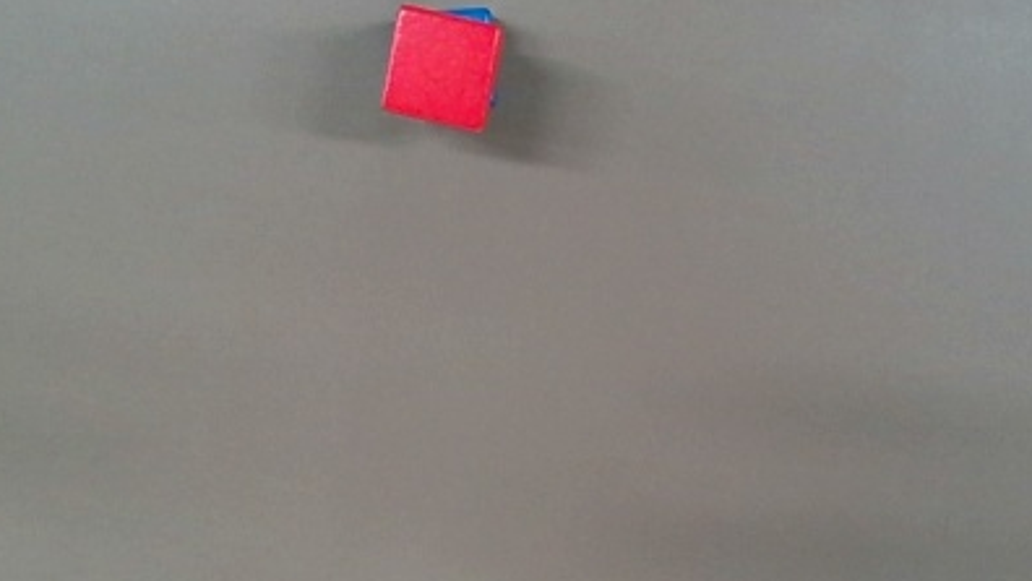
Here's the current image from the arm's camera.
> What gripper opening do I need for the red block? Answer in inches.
approximately 2.0 inches
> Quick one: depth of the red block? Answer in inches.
approximately 19.0 inches
